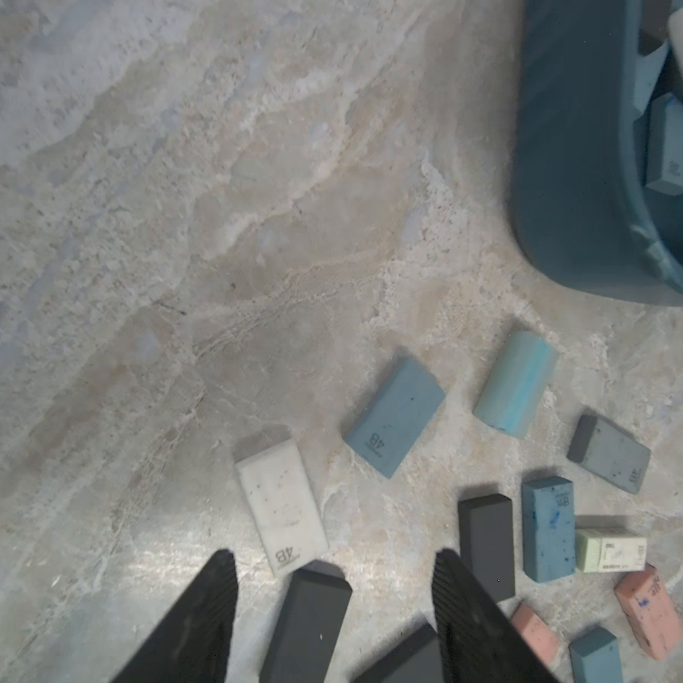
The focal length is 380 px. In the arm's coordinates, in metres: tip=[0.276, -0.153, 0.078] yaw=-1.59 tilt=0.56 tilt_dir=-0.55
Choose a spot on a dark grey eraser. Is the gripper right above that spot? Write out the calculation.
Dark grey eraser: pixel (316, 599)
Going straight down, the gripper lands at: (293, 485)
Error right in the image ≈ 0.010 m
Error up in the image ≈ -0.045 m
Image right, in the arm's axes = (cos(yaw), sin(yaw)) = (cos(-1.59), sin(-1.59)) = (-0.019, -1.000)
Image up, in the arm's axes = (-sin(yaw), cos(yaw)) = (1.000, -0.019)
Move = error right · image right + error up · image up = 0.010 · (-0.019, -1.000) + (-0.045) · (1.000, -0.019) = (-0.045, -0.009) m
Target = tip + move = (0.276, -0.153) + (-0.045, -0.009) = (0.231, -0.162) m
Length of the move = √((-0.045)² + (-0.009)²) = 0.046 m
Lined up (within 0.02 m)? 0.046 ≥ 0.02, so no
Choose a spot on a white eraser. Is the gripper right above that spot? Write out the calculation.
White eraser: pixel (271, 473)
Going straight down, the gripper lands at: (293, 485)
Error right in the image ≈ -0.008 m
Error up in the image ≈ 0.005 m
Image right, in the arm's axes = (cos(yaw), sin(yaw)) = (cos(-1.59), sin(-1.59)) = (-0.019, -1.000)
Image up, in the arm's axes = (-sin(yaw), cos(yaw)) = (1.000, -0.019)
Move = error right · image right + error up · image up = -0.008 · (-0.019, -1.000) + 0.005 · (1.000, -0.019) = (0.005, 0.008) m
Target = tip + move = (0.276, -0.153) + (0.005, 0.008) = (0.281, -0.145) m
Length of the move = √(0.005² + 0.008²) = 0.009 m
Lined up (within 0.02 m)? 0.009 < 0.02, so yes
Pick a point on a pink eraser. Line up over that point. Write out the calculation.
Pink eraser: pixel (642, 593)
Going straight down, the gripper lands at: (293, 485)
Error right in the image ≈ 0.191 m
Error up in the image ≈ -0.074 m
Image right, in the arm's axes = (cos(yaw), sin(yaw)) = (cos(-1.59), sin(-1.59)) = (-0.019, -1.000)
Image up, in the arm's axes = (-sin(yaw), cos(yaw)) = (1.000, -0.019)
Move = error right · image right + error up · image up = 0.191 · (-0.019, -1.000) + (-0.074) · (1.000, -0.019) = (-0.078, -0.190) m
Target = tip + move = (0.276, -0.153) + (-0.078, -0.190) = (0.198, -0.343) m
Length of the move = √((-0.078)² + (-0.190)²) = 0.205 m
Lined up before the move (within 0.02 m)? 0.205 ≥ 0.02, so no
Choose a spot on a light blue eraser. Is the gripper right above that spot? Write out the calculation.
Light blue eraser: pixel (521, 371)
Going straight down, the gripper lands at: (293, 485)
Error right in the image ≈ 0.105 m
Error up in the image ≈ 0.040 m
Image right, in the arm's axes = (cos(yaw), sin(yaw)) = (cos(-1.59), sin(-1.59)) = (-0.019, -1.000)
Image up, in the arm's axes = (-sin(yaw), cos(yaw)) = (1.000, -0.019)
Move = error right · image right + error up · image up = 0.105 · (-0.019, -1.000) + 0.040 · (1.000, -0.019) = (0.038, -0.106) m
Target = tip + move = (0.276, -0.153) + (0.038, -0.106) = (0.314, -0.259) m
Length of the move = √(0.038² + (-0.106)²) = 0.113 m
Lined up (within 0.02 m)? 0.113 ≥ 0.02, so no
